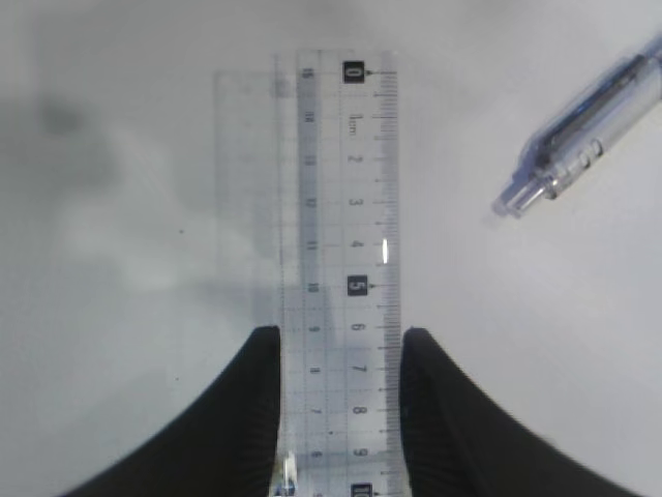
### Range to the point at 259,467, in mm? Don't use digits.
Ninety-two millimetres.

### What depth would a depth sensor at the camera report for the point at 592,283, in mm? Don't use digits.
One hundred sixty-three millimetres.

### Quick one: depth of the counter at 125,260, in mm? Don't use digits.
One hundred fifty-five millimetres.

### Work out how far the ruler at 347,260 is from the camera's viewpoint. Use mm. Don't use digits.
One hundred fifty-six millimetres.

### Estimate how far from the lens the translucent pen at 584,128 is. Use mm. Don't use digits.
One hundred fifty-three millimetres.

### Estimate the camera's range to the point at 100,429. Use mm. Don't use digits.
One hundred fifty-nine millimetres.

